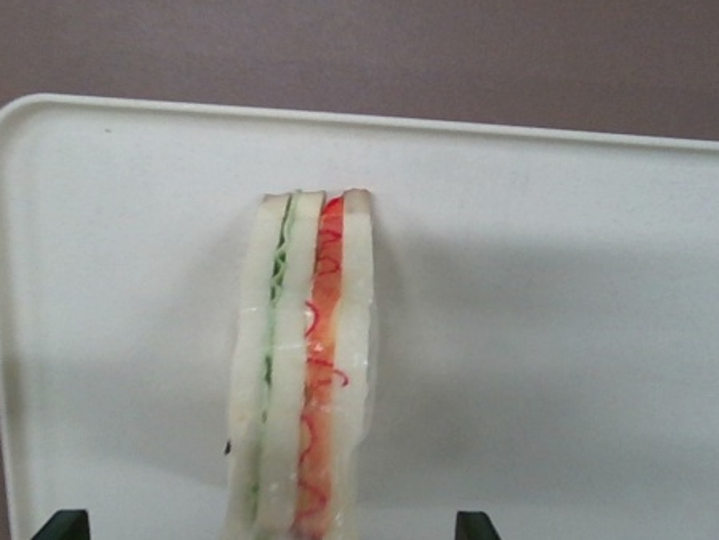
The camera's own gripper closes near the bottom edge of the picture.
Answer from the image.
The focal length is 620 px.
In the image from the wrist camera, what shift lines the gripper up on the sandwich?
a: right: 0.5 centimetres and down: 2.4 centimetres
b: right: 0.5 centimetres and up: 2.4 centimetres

b

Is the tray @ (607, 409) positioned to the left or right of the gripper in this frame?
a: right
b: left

a

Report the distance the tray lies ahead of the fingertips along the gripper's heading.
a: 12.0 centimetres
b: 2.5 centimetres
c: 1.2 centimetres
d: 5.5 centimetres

a

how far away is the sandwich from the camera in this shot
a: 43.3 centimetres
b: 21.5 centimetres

b

